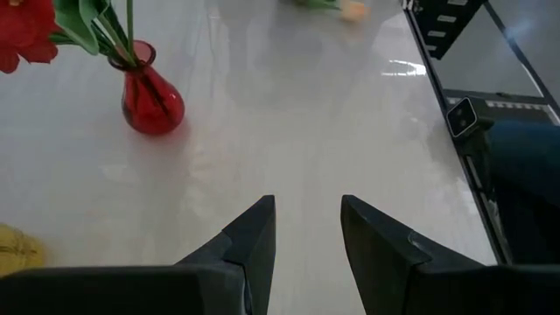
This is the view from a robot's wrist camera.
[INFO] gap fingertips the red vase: 10.6 inches
